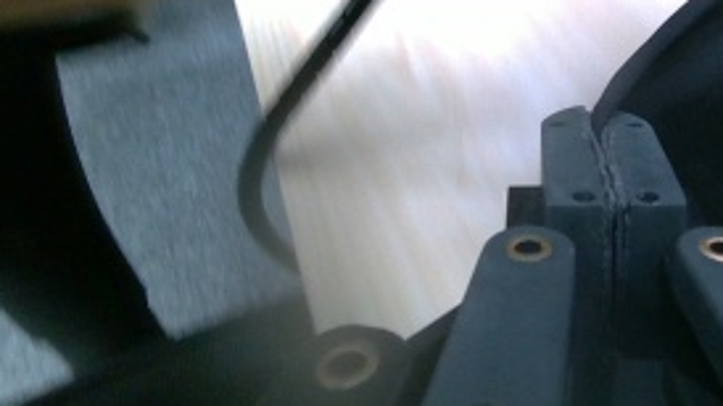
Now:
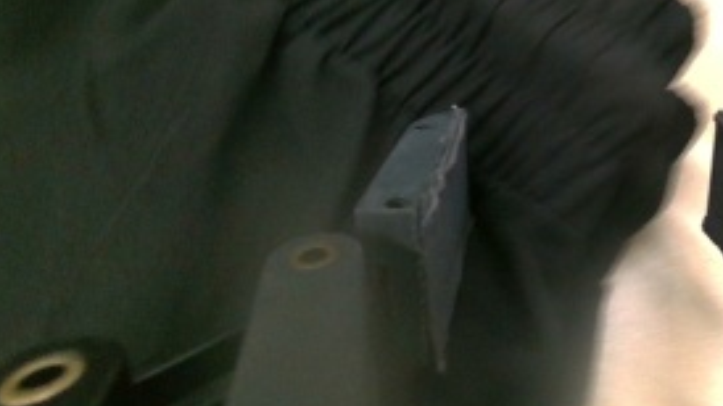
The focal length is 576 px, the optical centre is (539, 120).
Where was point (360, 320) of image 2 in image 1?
on the gripper
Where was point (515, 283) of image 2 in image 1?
out of view
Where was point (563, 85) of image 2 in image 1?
out of view
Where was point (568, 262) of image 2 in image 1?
out of view
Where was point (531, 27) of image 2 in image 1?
out of view
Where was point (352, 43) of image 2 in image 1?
out of view
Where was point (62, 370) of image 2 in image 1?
on the gripper
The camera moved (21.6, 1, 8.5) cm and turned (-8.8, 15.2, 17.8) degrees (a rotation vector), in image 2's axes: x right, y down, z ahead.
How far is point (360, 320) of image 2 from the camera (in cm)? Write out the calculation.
In image 1: it moves with the camera, so can't triangulate
Depth ≈ 5.7 cm
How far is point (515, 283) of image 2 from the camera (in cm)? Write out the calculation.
In image 1: out of view, so can't triangulate
Depth ≈ 11.6 cm
